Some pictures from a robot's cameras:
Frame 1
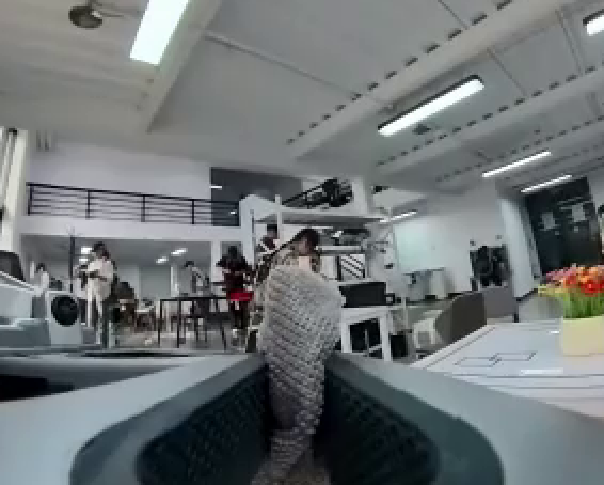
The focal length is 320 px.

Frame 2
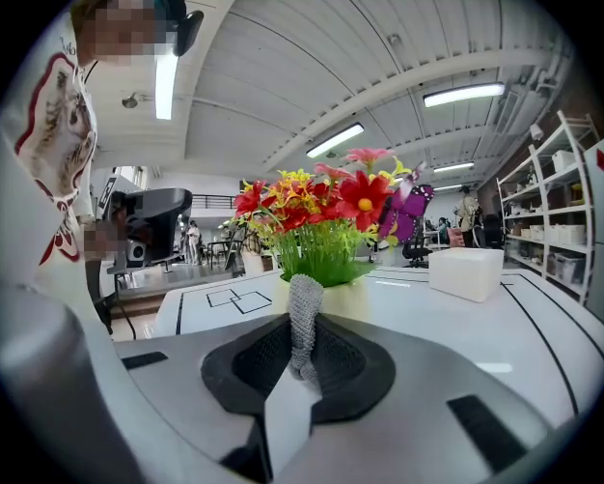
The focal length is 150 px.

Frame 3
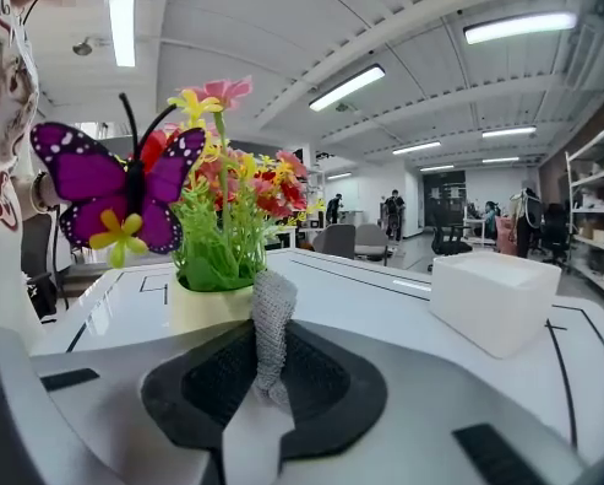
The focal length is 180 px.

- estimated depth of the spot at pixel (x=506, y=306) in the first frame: 2.60 meters
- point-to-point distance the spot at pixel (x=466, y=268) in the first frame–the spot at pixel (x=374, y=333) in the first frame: 3.03 meters
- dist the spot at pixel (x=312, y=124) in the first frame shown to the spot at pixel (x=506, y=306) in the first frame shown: 2.94 meters
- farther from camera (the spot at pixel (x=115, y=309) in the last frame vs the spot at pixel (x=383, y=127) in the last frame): The spot at pixel (x=383, y=127) in the last frame
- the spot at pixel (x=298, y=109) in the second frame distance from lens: 1.85 meters
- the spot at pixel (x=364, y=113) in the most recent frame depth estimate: 3.18 meters
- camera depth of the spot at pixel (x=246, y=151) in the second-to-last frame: 2.89 meters
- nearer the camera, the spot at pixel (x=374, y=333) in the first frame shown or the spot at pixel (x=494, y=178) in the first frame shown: The spot at pixel (x=374, y=333) in the first frame shown
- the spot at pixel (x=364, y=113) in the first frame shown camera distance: 3.32 meters
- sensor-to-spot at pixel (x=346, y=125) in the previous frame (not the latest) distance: 2.31 meters
